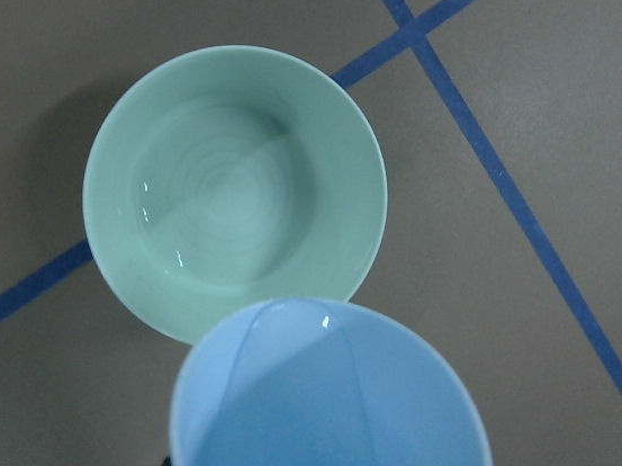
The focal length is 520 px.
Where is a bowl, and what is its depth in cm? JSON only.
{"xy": [235, 187], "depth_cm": 24.3}
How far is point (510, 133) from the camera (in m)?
0.27
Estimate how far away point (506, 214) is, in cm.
27.4
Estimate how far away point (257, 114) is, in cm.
23.8
